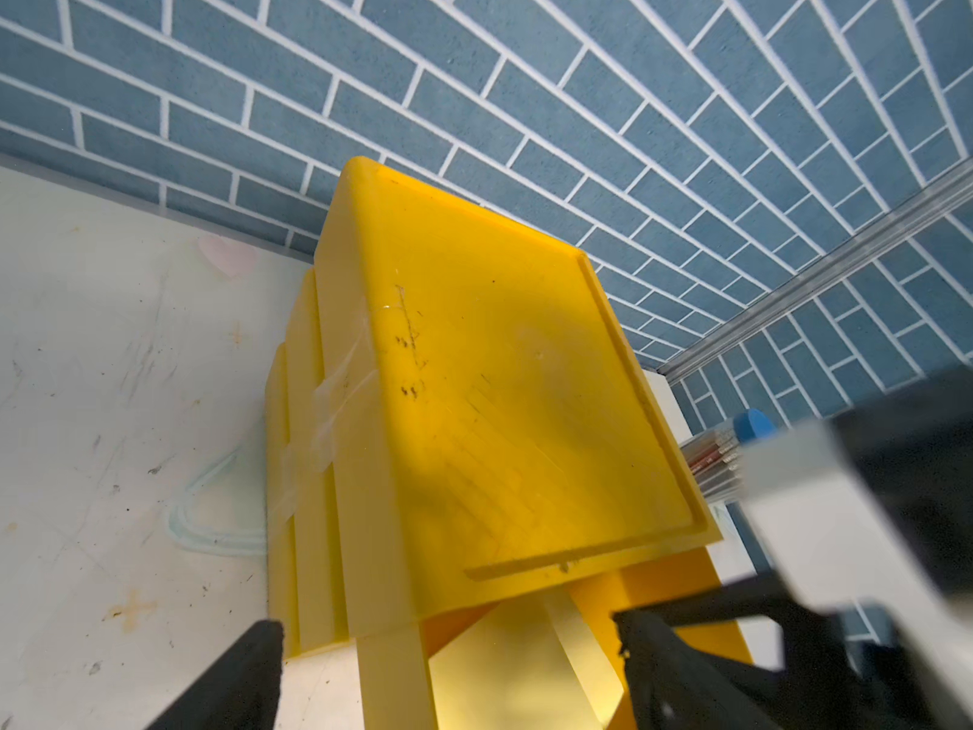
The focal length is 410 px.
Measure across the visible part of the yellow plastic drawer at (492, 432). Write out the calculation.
Physical size ≈ 20.2 cm
Endpoints: (424, 184), (536, 590)
Size in the image = √((536 − 424)² + (590 − 184)²) = 421 px
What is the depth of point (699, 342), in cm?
81.7
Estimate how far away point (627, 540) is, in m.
0.182
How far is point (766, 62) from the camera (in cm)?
40.4
